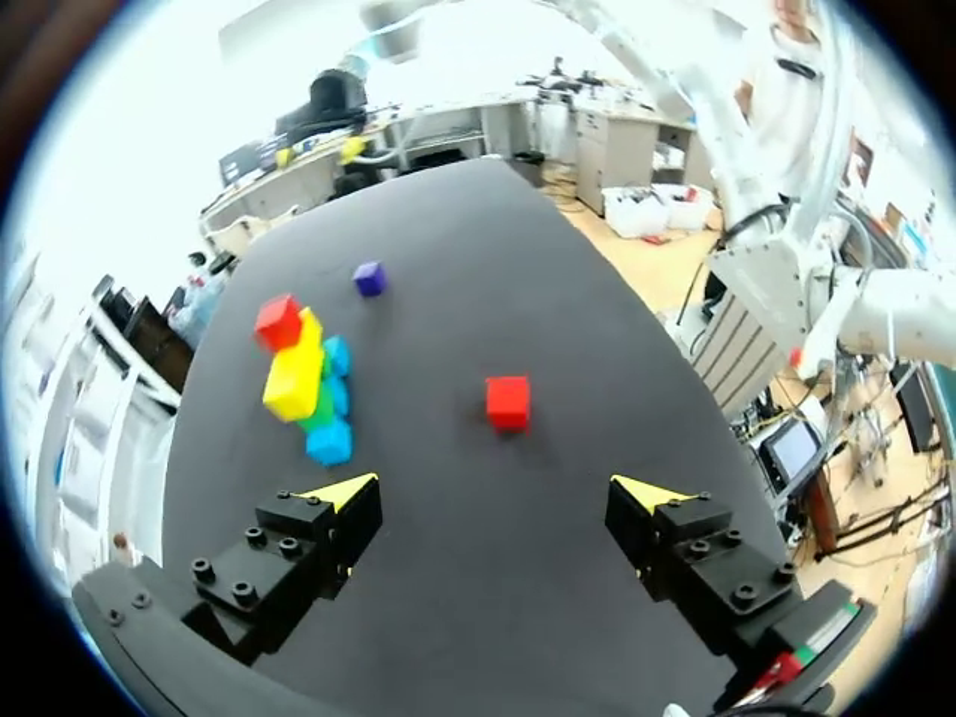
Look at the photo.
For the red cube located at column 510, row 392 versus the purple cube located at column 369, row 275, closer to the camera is the red cube.
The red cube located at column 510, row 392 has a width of 3.2 cm.
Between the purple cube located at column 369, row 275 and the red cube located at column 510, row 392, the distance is 24.2 cm.
